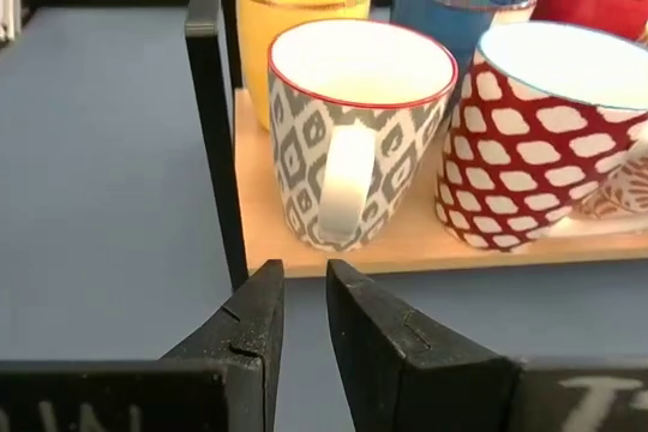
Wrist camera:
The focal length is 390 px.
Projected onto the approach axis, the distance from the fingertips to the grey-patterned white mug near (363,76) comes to 11.1 centimeters.
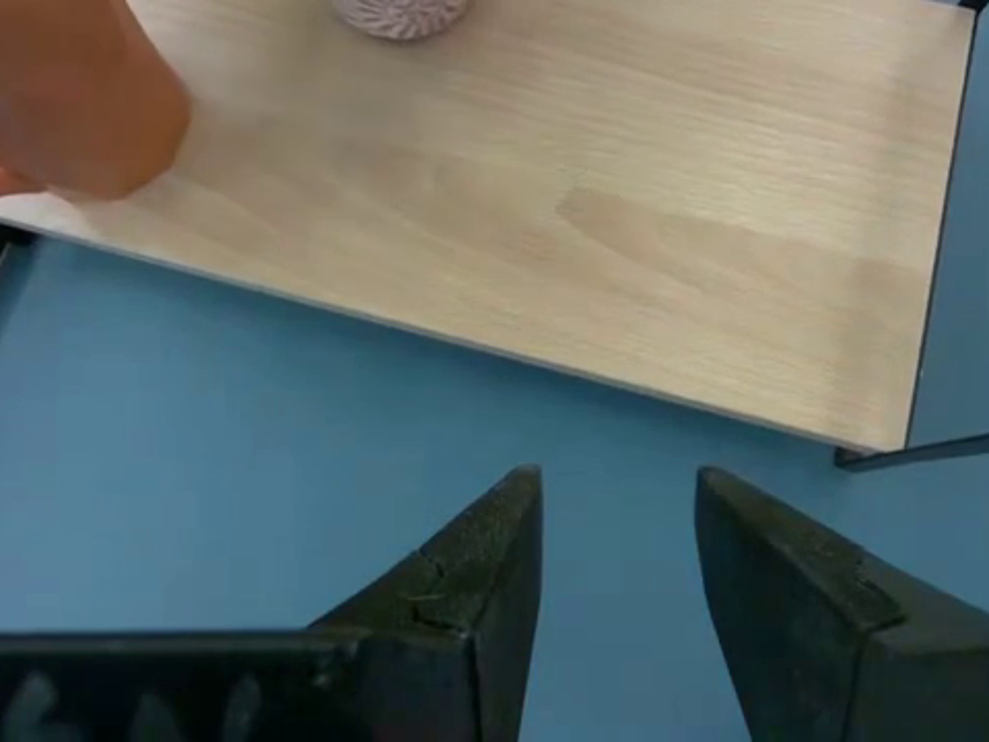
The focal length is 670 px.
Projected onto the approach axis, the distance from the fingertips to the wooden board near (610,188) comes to 17.9 centimeters.
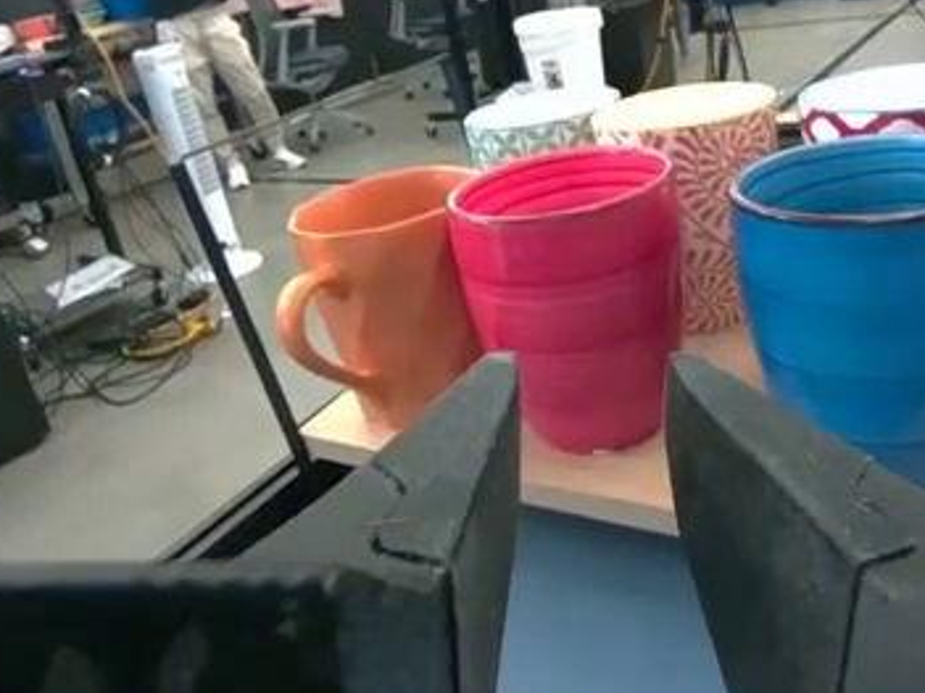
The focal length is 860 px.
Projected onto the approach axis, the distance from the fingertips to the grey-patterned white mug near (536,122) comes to 32.1 centimeters.
